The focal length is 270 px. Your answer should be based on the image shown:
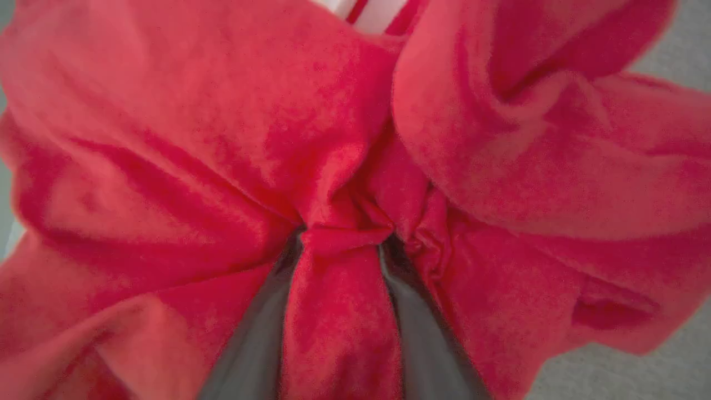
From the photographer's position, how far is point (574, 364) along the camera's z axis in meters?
0.102

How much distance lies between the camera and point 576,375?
10.1 centimetres
